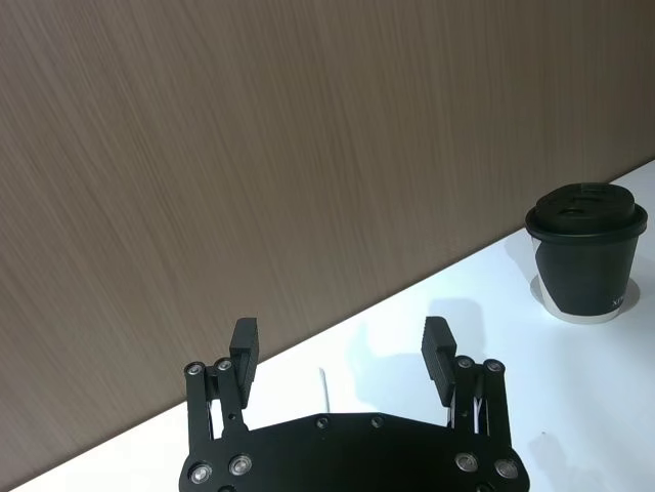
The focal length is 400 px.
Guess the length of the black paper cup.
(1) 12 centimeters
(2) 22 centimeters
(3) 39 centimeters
(1) 12 centimeters
